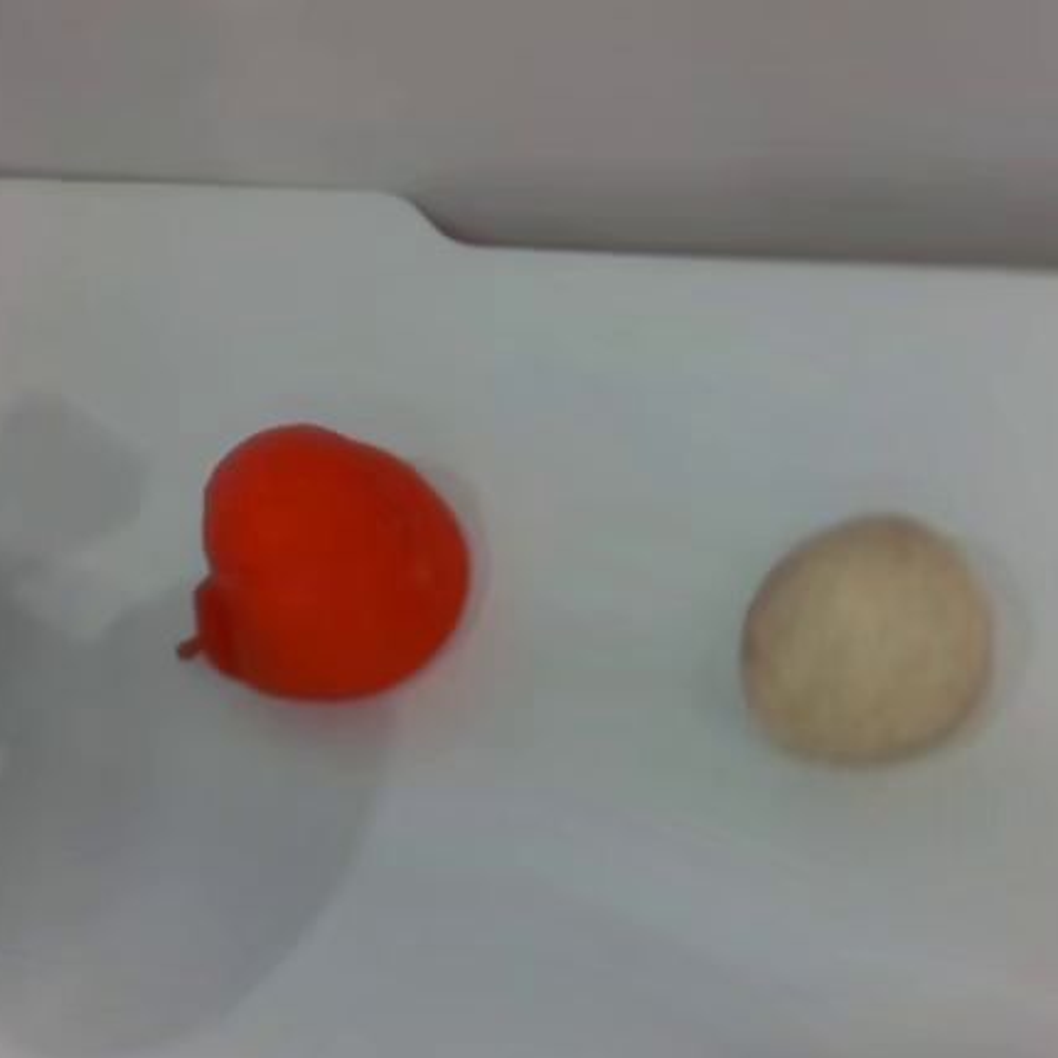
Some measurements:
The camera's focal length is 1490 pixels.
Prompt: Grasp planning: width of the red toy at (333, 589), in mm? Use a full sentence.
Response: The red toy at (333, 589) is approximately 73 mm in width.

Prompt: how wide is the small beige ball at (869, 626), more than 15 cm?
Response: nope

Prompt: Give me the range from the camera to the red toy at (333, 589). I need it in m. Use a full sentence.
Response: The red toy at (333, 589) lies at roughly 0.395 m from the camera.

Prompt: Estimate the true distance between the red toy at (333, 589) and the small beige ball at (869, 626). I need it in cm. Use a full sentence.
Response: The 3D distance between the red toy at (333, 589) and the small beige ball at (869, 626) comes to 14.4 cm.

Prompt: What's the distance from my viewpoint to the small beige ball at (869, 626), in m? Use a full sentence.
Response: In camera coordinates, the small beige ball at (869, 626) has a depth of 0.328 m.

